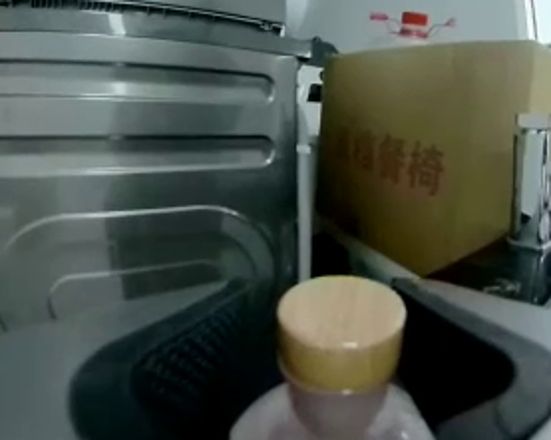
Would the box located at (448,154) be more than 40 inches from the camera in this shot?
No.

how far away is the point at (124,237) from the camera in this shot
15.6 inches.

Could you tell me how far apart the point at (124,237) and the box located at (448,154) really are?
19.8 inches.

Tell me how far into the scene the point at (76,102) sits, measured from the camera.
12.8 inches.

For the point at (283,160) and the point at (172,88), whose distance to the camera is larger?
The point at (283,160).

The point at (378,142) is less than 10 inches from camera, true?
No.

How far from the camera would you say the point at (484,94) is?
14.0 inches.

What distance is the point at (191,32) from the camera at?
13.8 inches.

